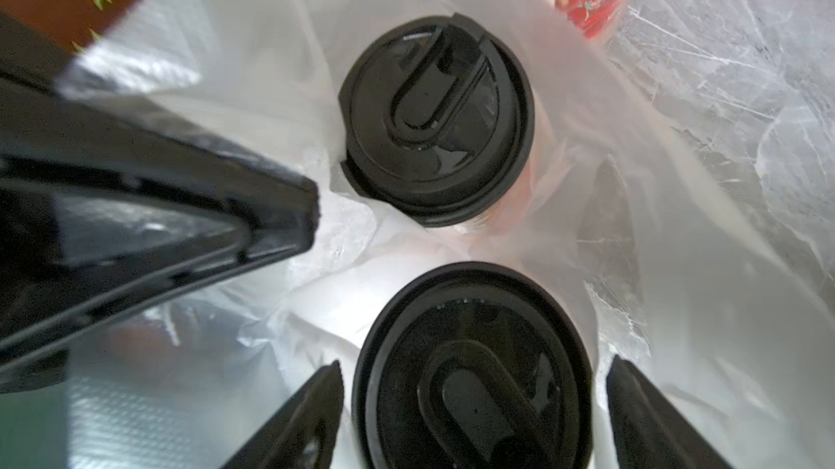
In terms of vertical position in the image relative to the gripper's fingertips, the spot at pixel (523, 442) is further down.
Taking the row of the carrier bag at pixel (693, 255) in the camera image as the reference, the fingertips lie below it.
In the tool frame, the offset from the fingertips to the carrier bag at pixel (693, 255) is 18.7 centimeters right, 8.5 centimeters down and 17.1 centimeters forward.
